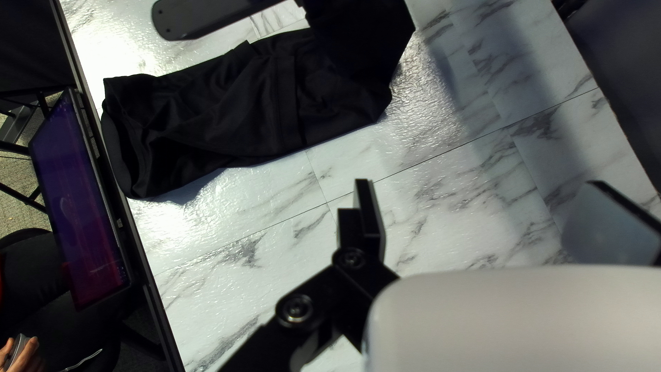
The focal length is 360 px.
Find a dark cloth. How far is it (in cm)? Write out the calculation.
Location: (230, 113)
Endpoints: (108, 149), (410, 35)
Size in pixels = √((410 − 108)² + (149 − 35)²) = 323 px
Physical size ≈ 50.3 cm
Depth = focal length × physical size / size in pixels = 360 × 50.3 / 323 = 56.1 cm
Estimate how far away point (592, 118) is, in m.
0.56
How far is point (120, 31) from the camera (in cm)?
64.4
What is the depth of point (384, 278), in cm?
9.7
